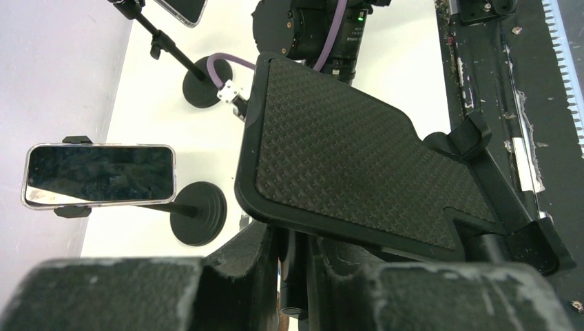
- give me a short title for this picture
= phone stands on a white table
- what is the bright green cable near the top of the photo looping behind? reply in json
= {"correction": "the cable is purple, not bright green", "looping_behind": "the large black stand"}
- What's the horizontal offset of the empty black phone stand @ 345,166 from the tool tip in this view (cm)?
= right: 1.6
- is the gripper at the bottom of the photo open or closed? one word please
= closed
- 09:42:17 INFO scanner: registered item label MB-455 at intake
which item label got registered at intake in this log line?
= the item label registered at intake was MB-455.
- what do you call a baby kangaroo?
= a joey
